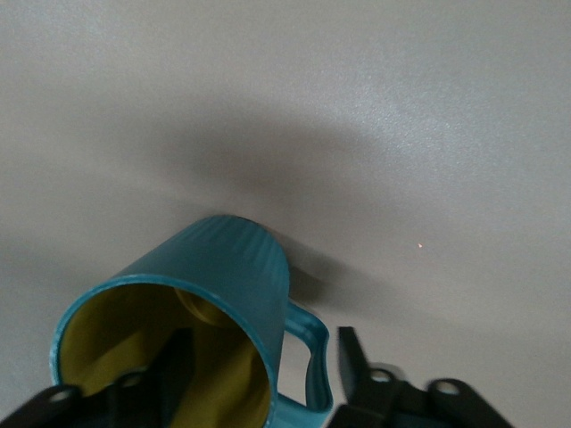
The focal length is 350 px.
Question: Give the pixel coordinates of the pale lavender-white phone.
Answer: Not in this picture.

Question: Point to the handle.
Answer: (314, 366)

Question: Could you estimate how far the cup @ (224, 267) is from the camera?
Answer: 135 mm.

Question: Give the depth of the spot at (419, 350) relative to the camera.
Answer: 209 mm.

